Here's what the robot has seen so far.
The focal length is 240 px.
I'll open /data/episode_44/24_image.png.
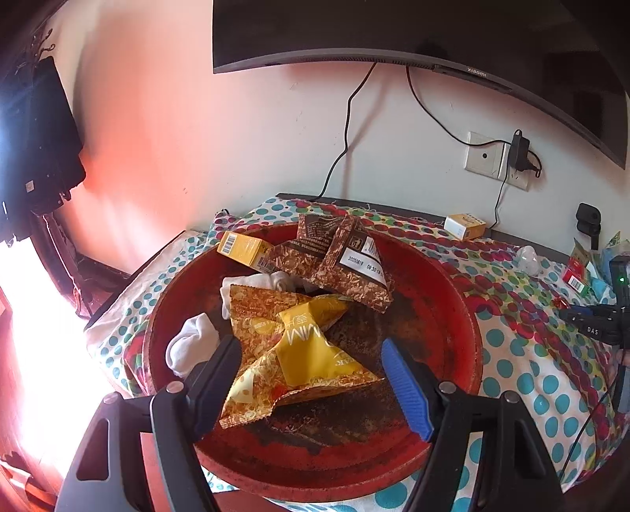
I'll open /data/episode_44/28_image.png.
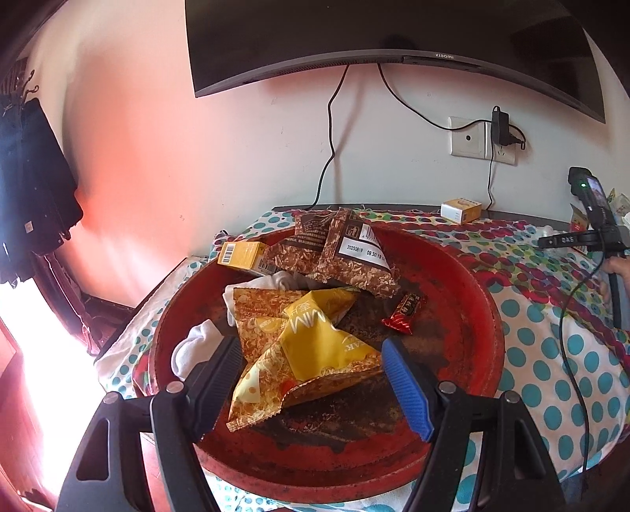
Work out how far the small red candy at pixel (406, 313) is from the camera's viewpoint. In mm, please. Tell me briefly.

The small red candy at pixel (406, 313) sits about 204 millimetres away.

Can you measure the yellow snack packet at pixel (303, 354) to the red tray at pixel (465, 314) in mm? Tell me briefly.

I'd say 170 millimetres.

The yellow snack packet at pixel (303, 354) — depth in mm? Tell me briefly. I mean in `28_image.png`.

Roughly 145 millimetres from the viewpoint.

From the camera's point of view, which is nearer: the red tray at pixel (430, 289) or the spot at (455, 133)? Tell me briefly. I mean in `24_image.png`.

It's the red tray at pixel (430, 289).

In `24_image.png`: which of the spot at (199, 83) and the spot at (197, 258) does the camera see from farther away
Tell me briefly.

Looks like the spot at (199, 83).

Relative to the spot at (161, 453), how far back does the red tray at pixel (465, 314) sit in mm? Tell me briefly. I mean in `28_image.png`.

About 166 millimetres.

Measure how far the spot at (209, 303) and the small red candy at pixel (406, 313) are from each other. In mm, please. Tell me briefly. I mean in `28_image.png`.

Roughly 219 millimetres.

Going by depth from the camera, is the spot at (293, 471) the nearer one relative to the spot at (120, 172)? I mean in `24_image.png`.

Yes.

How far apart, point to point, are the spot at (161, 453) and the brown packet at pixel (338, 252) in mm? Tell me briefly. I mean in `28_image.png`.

Roughly 183 millimetres in a straight line.

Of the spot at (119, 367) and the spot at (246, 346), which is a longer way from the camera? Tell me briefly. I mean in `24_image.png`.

The spot at (119, 367) is the more distant one.

